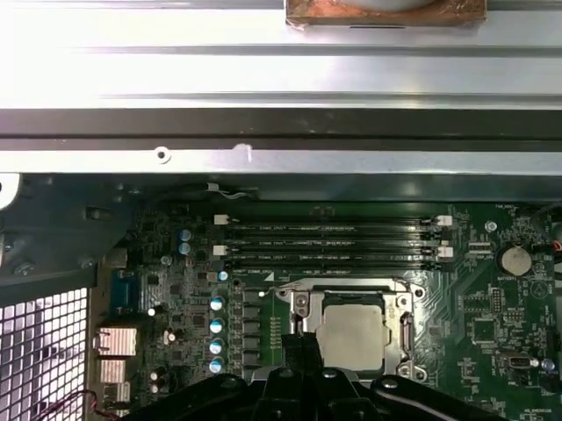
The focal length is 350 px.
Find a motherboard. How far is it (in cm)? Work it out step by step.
Pixel: (434, 294)
Opposite edges: (112, 307), (556, 312)
Size in pixels = √((556 - 112)² + (312 - 307)²) = 444 px
Physical size ≈ 30.4 cm
Depth = focal length · physical size / size in pixels = 350 · 30.4 / 444 = 24.0 cm
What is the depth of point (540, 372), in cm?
23.5
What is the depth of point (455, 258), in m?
0.242
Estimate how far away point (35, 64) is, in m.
0.279
